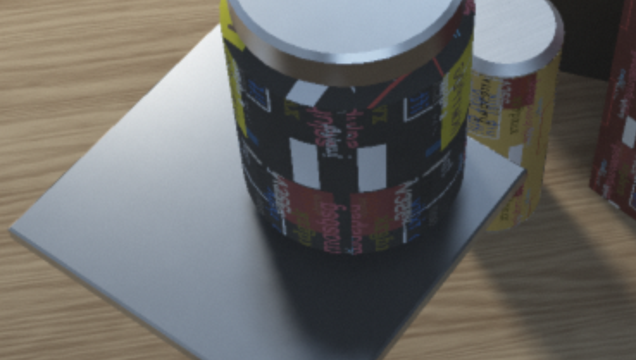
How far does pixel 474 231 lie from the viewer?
1.657 ft

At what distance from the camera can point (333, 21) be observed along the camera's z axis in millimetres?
419

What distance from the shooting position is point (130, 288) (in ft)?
1.637

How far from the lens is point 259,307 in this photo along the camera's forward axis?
19.39 inches

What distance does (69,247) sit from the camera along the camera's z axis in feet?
1.671

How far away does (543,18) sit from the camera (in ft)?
2.036

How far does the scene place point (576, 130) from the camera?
2.461 feet

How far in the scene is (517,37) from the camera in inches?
24.22

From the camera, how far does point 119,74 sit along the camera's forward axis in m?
0.784
